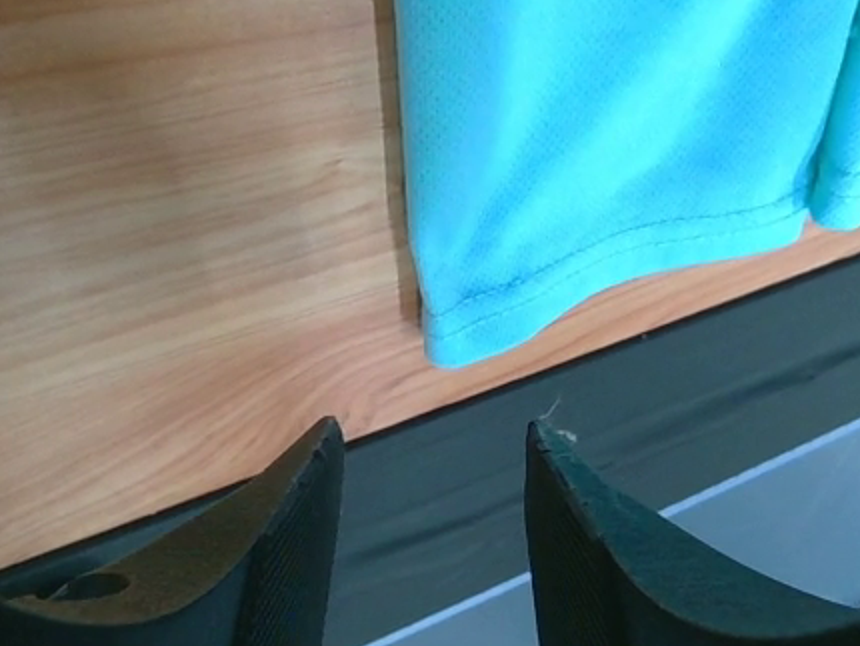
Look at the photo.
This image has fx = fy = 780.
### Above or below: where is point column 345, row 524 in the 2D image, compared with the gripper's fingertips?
Below.

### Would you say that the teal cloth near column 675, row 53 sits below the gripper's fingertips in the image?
No.

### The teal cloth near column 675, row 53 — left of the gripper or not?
no

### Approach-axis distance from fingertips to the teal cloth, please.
About 3.0 inches.

